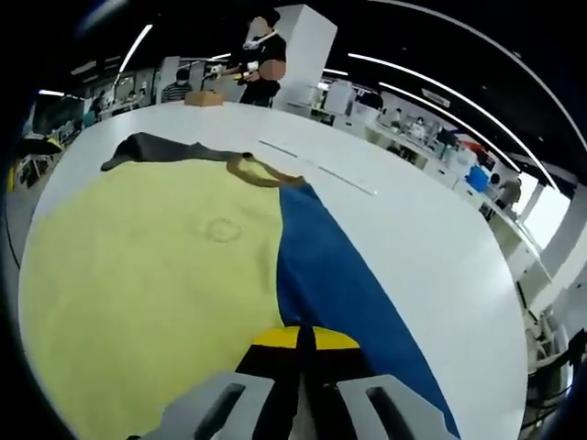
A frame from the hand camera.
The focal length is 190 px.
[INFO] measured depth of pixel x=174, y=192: 19.6cm.
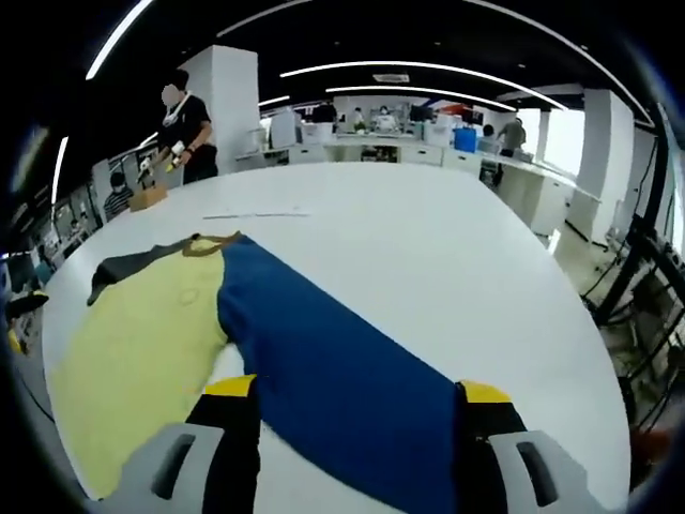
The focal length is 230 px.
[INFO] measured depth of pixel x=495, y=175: 288.8cm.
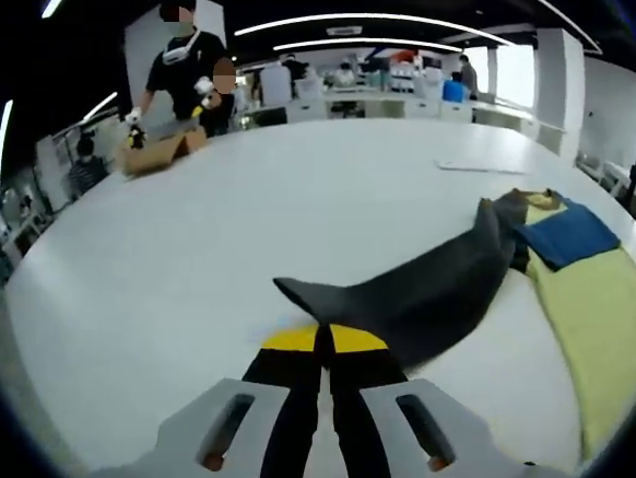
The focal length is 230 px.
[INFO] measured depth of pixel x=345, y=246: 26.8cm.
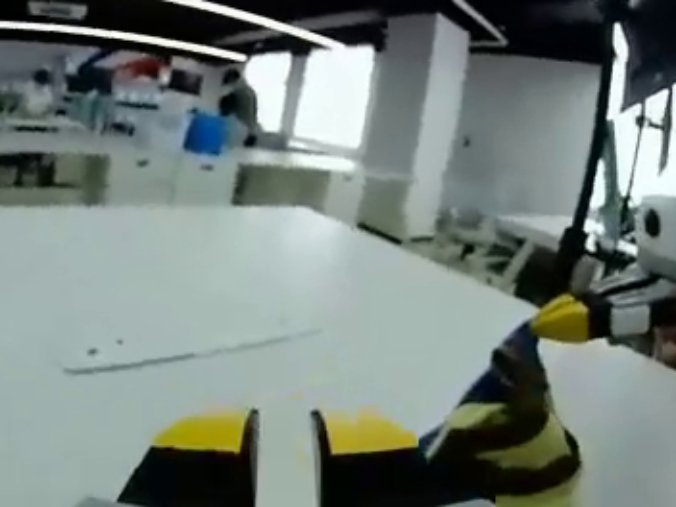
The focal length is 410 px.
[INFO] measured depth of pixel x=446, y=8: 371.0cm.
